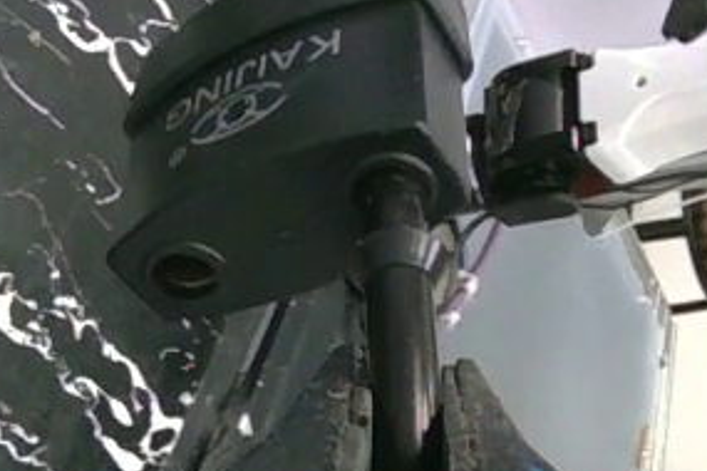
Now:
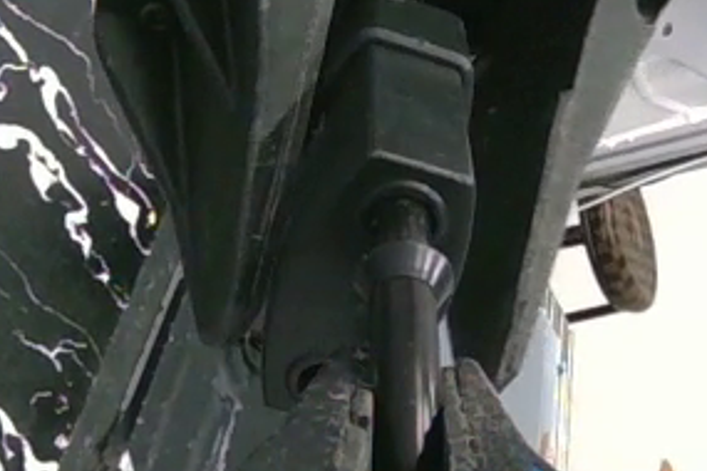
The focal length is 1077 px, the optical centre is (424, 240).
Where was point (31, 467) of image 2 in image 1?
[157, 421]
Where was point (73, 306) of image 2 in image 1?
hidden
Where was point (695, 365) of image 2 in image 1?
out of view
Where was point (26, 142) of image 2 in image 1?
hidden
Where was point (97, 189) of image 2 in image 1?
hidden
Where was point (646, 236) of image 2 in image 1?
out of view
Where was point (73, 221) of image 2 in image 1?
hidden
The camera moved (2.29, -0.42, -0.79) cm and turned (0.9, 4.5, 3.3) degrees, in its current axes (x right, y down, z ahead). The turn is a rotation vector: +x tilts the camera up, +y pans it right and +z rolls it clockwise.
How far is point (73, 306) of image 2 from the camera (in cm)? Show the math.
In image 1: hidden, so can't triangulate
Depth by eye ≈ 51.7 cm
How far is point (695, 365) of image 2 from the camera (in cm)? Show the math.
In image 1: out of view, so can't triangulate
Depth by eye ≈ 270.1 cm
